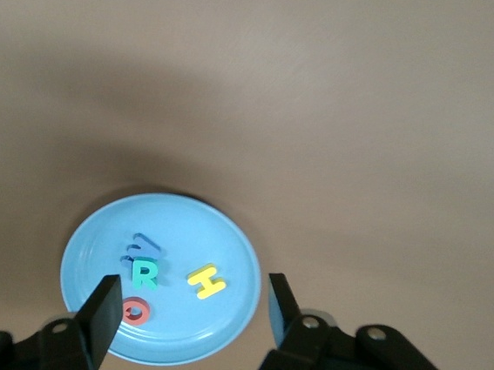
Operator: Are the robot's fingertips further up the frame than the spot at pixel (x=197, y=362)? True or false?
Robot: True.
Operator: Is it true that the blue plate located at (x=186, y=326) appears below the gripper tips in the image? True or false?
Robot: True.
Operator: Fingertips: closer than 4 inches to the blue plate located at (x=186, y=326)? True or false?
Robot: False.
